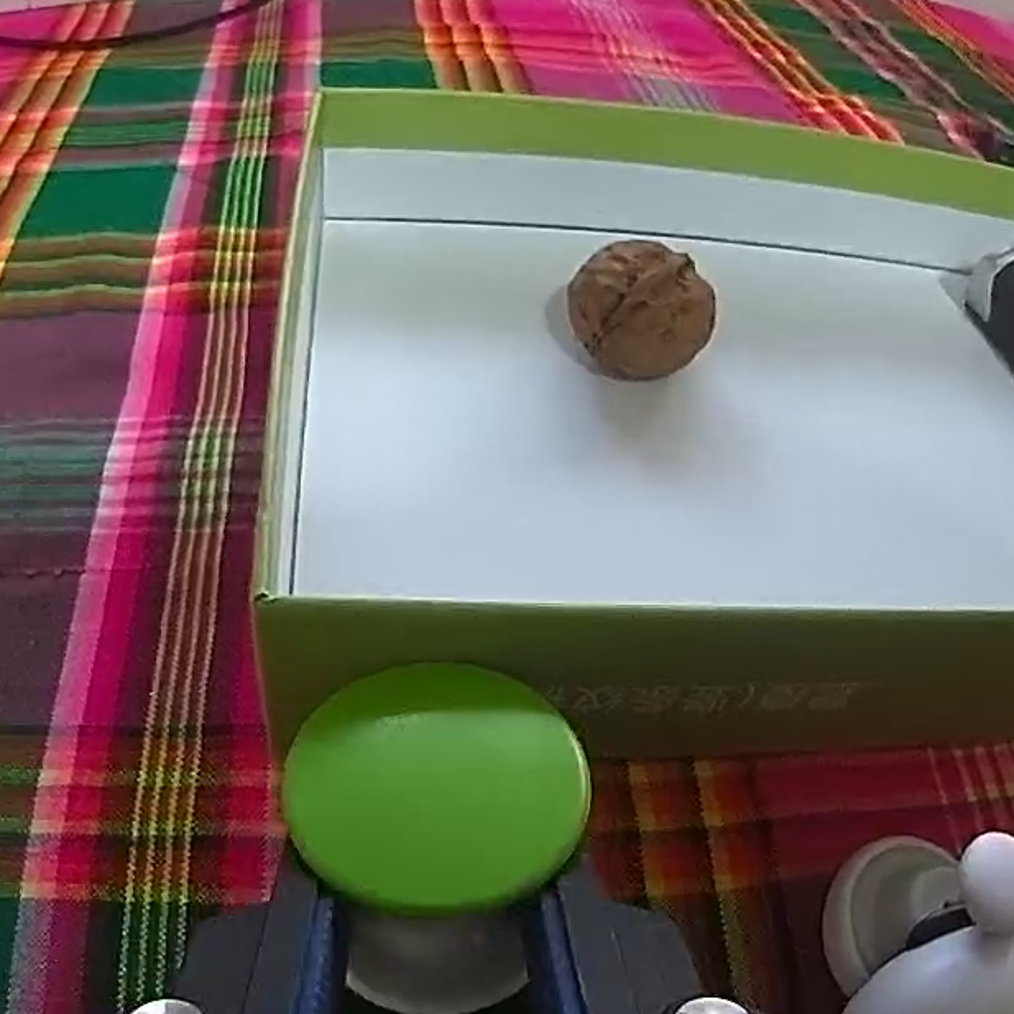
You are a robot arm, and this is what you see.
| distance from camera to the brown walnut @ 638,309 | 18 centimeters |
